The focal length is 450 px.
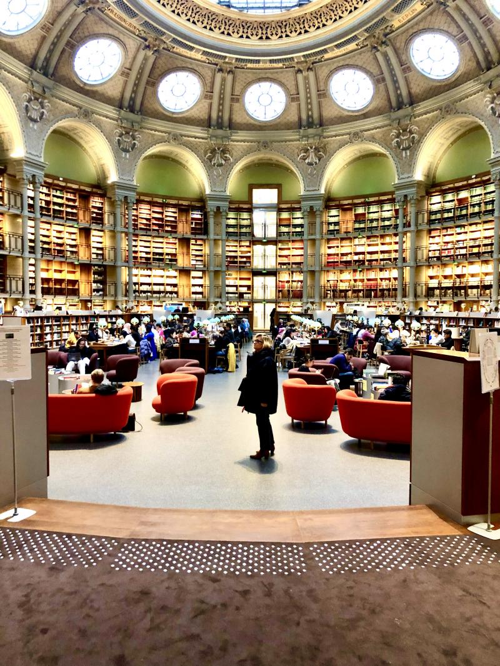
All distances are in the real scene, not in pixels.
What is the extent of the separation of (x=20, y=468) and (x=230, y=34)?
74.3 ft

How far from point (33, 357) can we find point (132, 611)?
1983mm

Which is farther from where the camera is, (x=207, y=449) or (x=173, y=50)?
(x=173, y=50)

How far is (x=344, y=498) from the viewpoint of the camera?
4.09m

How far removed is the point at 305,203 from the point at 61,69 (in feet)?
41.6

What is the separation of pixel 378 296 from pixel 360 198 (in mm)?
5341

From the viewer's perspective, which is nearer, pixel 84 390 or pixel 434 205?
pixel 84 390

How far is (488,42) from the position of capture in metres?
16.8

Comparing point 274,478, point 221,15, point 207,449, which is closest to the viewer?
point 274,478

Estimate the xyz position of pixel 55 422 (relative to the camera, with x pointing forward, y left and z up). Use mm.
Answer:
(5727, 2473, -1135)

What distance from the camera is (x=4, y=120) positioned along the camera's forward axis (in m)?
16.5

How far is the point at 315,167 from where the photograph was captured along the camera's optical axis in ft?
78.6

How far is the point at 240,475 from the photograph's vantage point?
15.6ft

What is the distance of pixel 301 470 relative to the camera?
4848 millimetres

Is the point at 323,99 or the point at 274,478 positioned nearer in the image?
the point at 274,478

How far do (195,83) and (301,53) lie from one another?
5.31 metres

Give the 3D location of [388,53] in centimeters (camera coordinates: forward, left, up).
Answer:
(1964, -605, 1222)

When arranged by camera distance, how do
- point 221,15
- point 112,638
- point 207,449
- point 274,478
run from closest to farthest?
point 112,638 → point 274,478 → point 207,449 → point 221,15

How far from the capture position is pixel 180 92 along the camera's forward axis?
22422mm

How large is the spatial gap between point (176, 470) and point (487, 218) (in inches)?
716

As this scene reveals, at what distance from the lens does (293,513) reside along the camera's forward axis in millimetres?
2973

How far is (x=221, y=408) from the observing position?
8.02 m

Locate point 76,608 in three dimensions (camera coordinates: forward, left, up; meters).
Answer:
(1.85, 0.71, -1.13)
